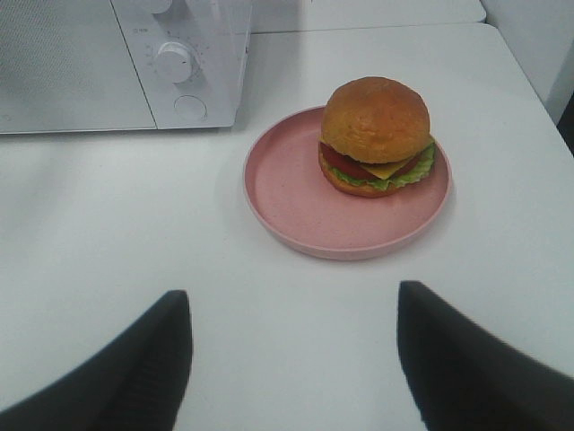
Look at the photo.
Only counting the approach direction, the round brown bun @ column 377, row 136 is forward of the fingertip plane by 30 cm.
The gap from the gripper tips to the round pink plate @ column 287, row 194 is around 35 cm.
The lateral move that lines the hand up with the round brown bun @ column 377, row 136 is 9 cm to the right.
